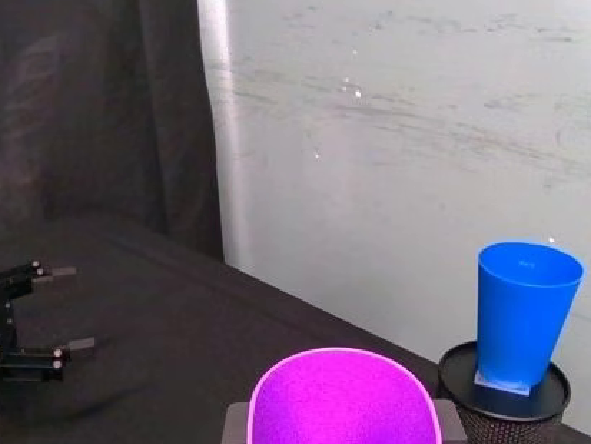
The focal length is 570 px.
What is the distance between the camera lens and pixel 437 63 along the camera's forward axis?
2.447ft

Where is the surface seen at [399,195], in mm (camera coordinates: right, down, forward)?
(158, -40, 854)

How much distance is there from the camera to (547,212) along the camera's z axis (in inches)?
27.29

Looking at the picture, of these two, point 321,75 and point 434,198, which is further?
point 321,75

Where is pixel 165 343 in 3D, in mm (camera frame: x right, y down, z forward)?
(-134, 125, 578)

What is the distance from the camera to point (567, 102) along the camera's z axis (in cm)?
64.0

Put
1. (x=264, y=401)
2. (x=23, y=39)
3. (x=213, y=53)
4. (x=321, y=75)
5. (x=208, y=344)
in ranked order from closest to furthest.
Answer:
(x=264, y=401), (x=208, y=344), (x=23, y=39), (x=321, y=75), (x=213, y=53)

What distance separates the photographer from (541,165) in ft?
2.235

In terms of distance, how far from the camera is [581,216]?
0.664 metres

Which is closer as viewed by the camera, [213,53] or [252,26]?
[252,26]

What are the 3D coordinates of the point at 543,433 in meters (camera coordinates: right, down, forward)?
(0.153, 0.130, 0.340)

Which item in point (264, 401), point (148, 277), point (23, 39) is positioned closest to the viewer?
point (264, 401)

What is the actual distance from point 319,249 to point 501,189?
1.245 feet

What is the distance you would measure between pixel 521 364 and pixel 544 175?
15.45 inches

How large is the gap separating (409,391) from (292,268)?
3.107 ft

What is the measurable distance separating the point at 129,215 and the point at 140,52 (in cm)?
26.9

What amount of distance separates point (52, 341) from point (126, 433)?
0.175 meters

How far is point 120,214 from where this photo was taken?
0.957 m

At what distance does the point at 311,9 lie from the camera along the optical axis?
87.7 cm

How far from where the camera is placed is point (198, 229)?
107.1cm

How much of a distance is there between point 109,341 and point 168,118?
1.578 feet

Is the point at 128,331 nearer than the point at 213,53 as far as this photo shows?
Yes

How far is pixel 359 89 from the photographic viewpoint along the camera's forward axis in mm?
853
